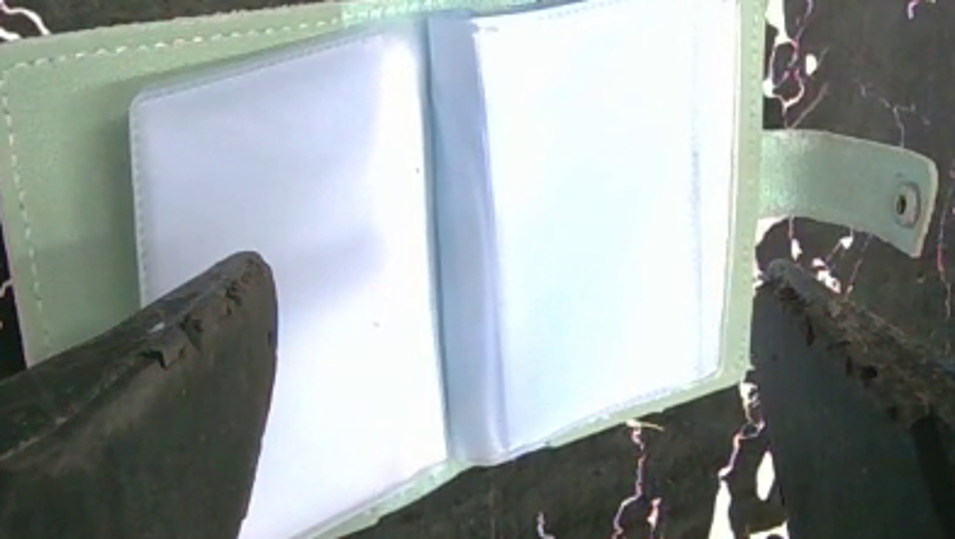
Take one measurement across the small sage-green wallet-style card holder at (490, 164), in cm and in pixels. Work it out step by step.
True size ≈ 18.4 cm
Edges: (22, 324), (934, 179)
Size in pixels = √((934 - 22)² + (324 - 179)²) = 923 px
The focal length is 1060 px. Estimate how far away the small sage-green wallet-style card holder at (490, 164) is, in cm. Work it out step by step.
Distance from the camera = focal length · true size / size in pixels = 1060 · 18.4 / 923 = 21.1 cm
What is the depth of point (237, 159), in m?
0.176
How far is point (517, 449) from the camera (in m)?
0.221
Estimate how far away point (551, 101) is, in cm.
20.5
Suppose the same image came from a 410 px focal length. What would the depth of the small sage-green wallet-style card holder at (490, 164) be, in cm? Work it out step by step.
Distance from the camera = focal length · true size / size in pixels = 410 · 18.4 / 923 = 8.2 cm
